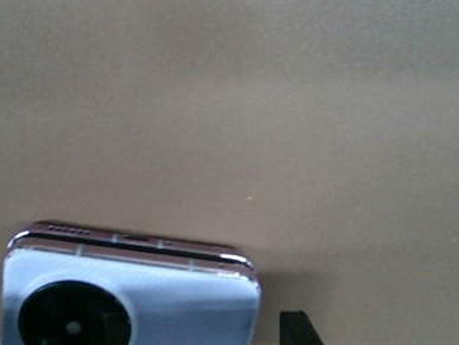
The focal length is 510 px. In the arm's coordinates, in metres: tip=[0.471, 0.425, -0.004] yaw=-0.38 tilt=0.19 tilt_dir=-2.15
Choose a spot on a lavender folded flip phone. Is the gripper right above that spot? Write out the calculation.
Lavender folded flip phone: at (131, 327)
Where the gripper would land: (132, 322)
Offset right in the picture ≈ 0.001 m
Offset up in the picture ≈ 0.012 m
Picture right, in the arm's axes = (cos(yaw), sin(yaw)) = (cos(-0.38), sin(-0.38)) = (0.929, -0.371)
Picture up, in the arm's axes = (-sin(yaw), cos(yaw)) = (0.371, 0.929)
Move = offset right * picture right + offset up * picture up = 0.001 * (0.929, -0.371) + 0.012 * (0.371, 0.929) = (0.005, 0.011) m
Goal = tip + move = (0.471, 0.425) + (0.005, 0.011) = (0.476, 0.436) m
Length of the move = sqrt(0.005^2 + 0.011^2) = 0.012 m
Lined up (within 0.02 m)? 0.012 < 0.02, so yes
